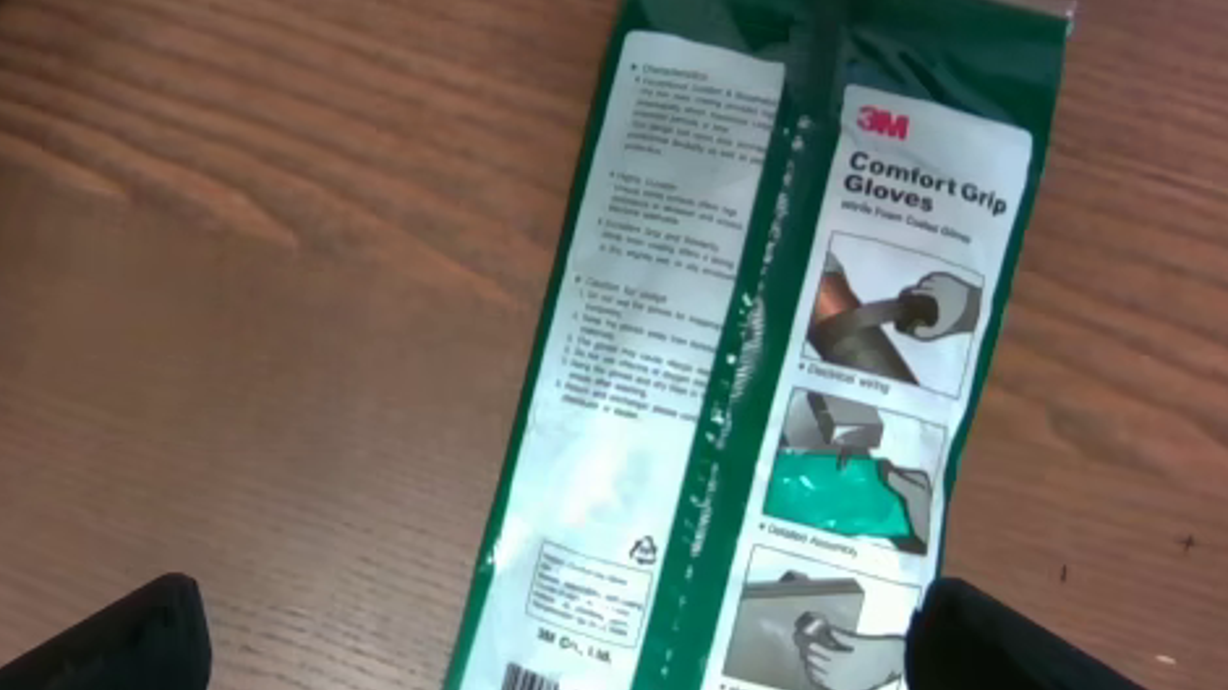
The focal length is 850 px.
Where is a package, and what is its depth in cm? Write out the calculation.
Pixel: (824, 111)
Edge pixels: (537, 346), (959, 444)
Size in pixels = sqrt((959 - 537)^2 + (444 - 346)^2) = 433 px
Actual size: about 12.8 cm
Distance = focal length * actual size / size in pixels = 850 * 12.8 / 433 = 25.1 cm
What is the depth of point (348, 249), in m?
0.273
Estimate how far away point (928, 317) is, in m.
0.249
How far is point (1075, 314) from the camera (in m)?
0.261
